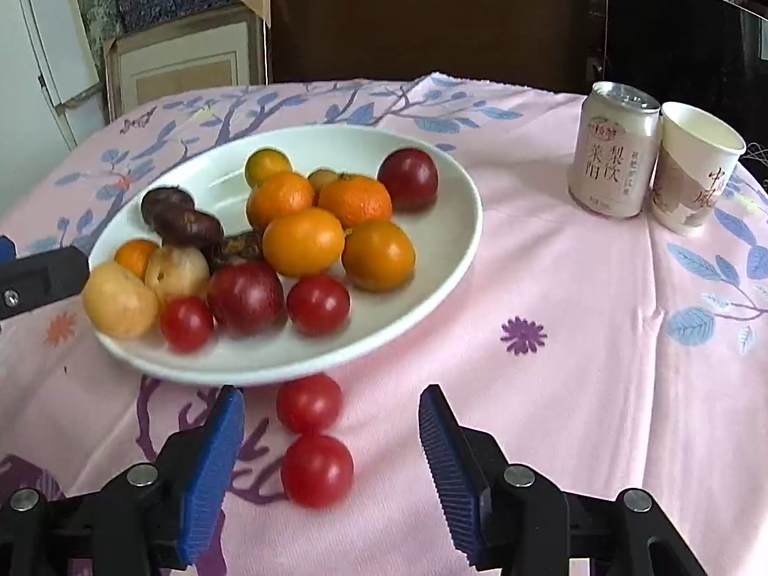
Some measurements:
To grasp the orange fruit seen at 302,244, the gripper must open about 40 mm.
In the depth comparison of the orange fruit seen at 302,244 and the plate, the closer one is the orange fruit.
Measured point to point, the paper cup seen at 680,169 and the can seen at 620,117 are 59 mm apart.
